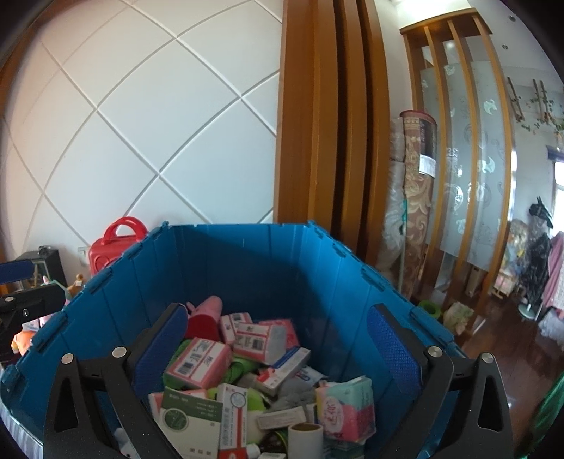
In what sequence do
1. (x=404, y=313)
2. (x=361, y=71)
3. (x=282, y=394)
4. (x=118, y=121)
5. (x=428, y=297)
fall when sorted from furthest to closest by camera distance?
(x=428, y=297), (x=361, y=71), (x=118, y=121), (x=282, y=394), (x=404, y=313)

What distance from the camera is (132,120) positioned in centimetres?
57.3

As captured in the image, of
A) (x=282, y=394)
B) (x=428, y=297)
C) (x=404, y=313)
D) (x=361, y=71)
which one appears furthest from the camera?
(x=428, y=297)

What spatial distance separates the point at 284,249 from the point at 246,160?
1.298 ft

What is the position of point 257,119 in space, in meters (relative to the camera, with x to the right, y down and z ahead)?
(-0.077, -0.462, 0.732)

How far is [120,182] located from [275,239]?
61.6 centimetres

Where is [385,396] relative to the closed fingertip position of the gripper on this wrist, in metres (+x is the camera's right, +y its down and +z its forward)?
(0.130, 0.152, 0.061)

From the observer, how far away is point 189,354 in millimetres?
354

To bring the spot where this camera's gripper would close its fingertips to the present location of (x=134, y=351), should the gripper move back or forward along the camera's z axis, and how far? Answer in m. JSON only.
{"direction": "back", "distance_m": 0.065}

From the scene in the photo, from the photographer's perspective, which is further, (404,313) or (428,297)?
(428,297)

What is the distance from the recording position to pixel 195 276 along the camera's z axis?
570mm

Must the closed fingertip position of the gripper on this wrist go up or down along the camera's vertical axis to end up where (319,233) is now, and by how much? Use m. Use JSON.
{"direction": "up", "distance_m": 0.055}

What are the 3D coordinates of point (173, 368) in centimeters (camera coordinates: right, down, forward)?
(-19.1, 23.3, 31.5)

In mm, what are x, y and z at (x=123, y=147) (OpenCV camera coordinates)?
(-567, -345, 593)

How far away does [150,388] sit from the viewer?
62 mm

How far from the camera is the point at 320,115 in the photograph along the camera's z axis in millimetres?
654

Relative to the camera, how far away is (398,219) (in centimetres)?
89.7

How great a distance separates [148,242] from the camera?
15.18 inches

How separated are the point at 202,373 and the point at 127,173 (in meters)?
0.712

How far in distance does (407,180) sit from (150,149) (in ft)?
3.667

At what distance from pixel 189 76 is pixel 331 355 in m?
0.961

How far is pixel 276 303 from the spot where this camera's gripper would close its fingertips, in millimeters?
501

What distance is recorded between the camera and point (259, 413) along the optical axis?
25.1 cm

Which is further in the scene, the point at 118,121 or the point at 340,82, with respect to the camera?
the point at 340,82

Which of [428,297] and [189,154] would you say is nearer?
[189,154]

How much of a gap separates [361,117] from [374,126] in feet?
0.283

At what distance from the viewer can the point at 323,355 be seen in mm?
385
